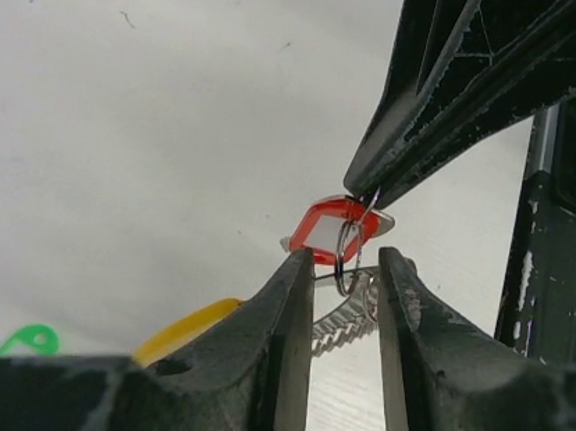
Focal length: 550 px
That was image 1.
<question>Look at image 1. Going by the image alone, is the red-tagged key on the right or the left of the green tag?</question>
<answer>right</answer>
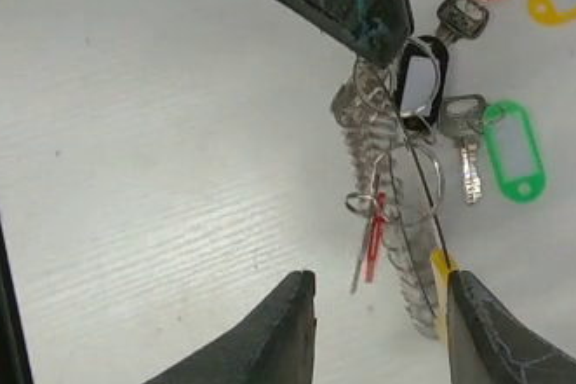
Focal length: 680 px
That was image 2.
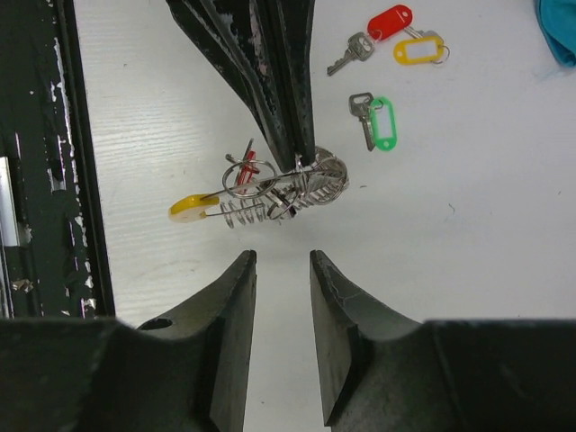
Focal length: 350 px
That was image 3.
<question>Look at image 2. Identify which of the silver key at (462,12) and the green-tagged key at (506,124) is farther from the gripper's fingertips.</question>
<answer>silver key</answer>
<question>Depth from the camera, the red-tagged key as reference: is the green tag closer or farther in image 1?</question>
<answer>farther</answer>
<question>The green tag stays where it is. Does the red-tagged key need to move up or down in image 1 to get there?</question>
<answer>down</answer>
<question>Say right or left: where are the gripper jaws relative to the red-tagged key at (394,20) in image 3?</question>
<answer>left</answer>
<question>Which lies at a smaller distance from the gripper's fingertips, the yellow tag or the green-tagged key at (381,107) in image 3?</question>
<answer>green-tagged key</answer>
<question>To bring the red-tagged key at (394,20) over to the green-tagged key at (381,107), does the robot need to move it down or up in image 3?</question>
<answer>down</answer>
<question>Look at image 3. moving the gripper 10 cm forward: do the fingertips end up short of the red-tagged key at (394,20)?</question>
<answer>yes</answer>
